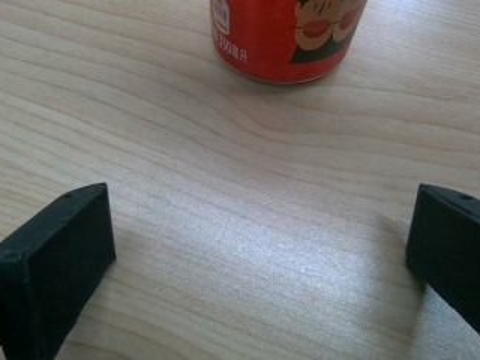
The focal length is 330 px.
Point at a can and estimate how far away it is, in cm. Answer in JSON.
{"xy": [282, 39], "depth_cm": 10.8}
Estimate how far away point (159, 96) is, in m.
0.127
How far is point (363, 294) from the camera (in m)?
0.094
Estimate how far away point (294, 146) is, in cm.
11.7
